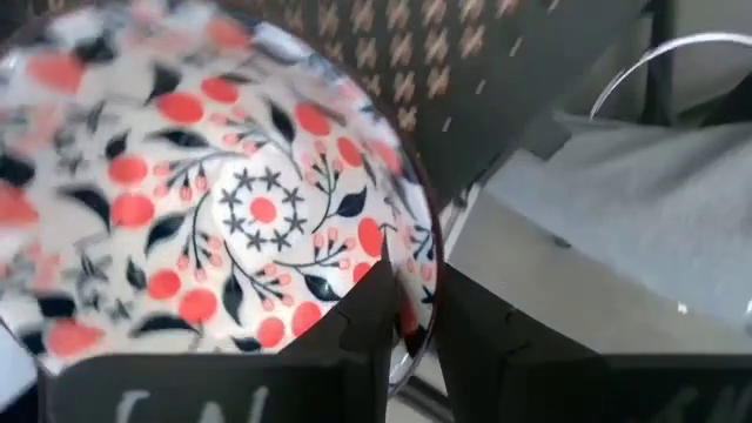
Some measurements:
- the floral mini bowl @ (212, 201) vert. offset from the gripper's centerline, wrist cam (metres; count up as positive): +0.014
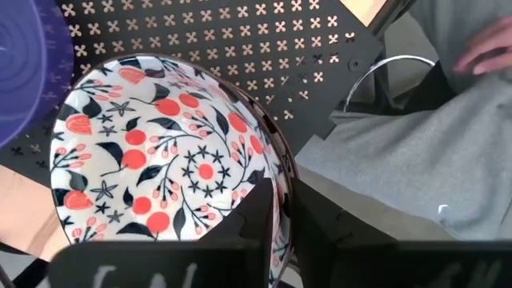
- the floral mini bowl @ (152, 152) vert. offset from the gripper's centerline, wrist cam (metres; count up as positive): +0.005
